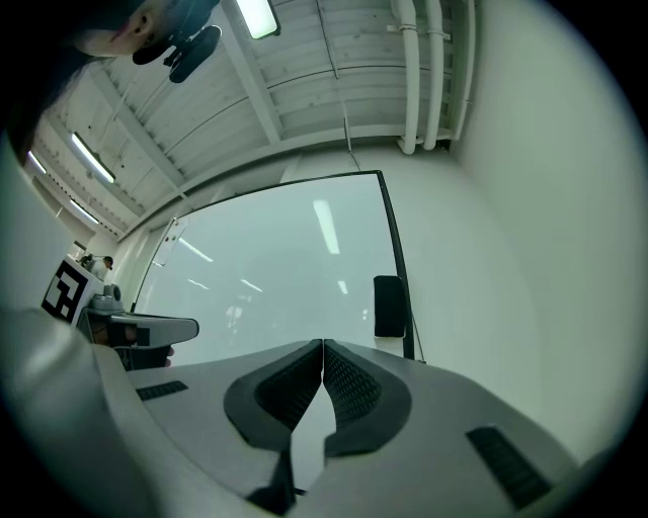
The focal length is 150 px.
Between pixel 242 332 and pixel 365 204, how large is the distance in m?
0.466

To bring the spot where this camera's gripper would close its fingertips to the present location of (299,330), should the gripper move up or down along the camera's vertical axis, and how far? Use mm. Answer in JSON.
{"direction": "down", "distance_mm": 89}

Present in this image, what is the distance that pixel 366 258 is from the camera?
1.111ft

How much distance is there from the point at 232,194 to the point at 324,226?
5.585ft

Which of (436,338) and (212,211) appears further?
(212,211)

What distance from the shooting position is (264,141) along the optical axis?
4.288ft

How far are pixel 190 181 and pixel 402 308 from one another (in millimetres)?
2538

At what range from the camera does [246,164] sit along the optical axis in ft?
4.987

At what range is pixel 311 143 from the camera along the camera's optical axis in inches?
46.85

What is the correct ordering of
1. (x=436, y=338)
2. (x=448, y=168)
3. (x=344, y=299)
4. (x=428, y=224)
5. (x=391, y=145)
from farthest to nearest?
(x=391, y=145) > (x=448, y=168) > (x=428, y=224) > (x=436, y=338) > (x=344, y=299)

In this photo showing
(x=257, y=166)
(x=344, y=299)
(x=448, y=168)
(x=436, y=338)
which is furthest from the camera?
(x=257, y=166)

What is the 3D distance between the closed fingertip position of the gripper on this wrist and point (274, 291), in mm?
268

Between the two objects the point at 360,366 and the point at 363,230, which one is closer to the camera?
the point at 360,366

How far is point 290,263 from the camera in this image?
0.378 metres

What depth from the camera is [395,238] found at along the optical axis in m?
0.343

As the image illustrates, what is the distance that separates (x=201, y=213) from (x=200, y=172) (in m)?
1.718

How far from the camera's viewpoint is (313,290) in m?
0.331

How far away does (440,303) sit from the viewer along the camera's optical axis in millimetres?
538

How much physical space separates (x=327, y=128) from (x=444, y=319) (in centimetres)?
173.3

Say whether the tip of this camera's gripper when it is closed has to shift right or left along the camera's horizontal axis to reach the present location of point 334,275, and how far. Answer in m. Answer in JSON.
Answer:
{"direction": "right", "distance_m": 0.031}

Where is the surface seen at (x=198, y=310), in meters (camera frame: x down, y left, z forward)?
(0.146, 0.375, 0.372)

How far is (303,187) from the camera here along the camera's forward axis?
20.52 inches

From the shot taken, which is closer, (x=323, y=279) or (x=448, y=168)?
(x=323, y=279)

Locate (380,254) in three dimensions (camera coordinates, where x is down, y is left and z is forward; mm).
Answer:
(-16, -128, 336)

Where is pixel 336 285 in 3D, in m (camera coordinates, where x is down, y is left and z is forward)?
(0.052, -0.027, 0.325)

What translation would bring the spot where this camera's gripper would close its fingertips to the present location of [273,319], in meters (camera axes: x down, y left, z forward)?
(0.075, 0.104, 0.212)

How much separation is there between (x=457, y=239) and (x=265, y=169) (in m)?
1.677
